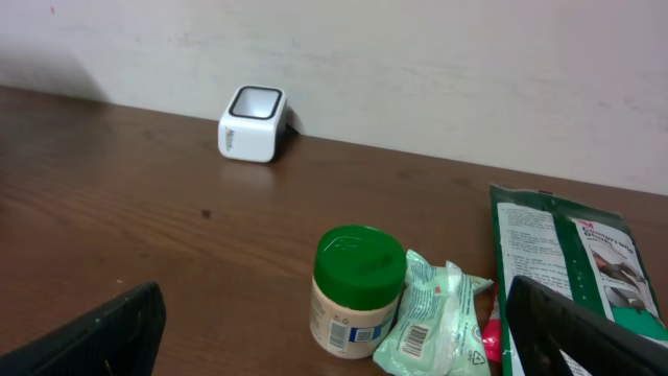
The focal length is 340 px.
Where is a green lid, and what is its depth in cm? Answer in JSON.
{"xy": [360, 257], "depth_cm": 23.8}
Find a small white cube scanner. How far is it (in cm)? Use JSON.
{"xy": [252, 125], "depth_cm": 50.2}
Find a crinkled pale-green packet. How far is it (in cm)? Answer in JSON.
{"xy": [432, 344], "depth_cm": 24.7}
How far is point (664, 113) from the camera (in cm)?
49.1
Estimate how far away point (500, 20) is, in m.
0.481
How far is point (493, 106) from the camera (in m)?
0.539
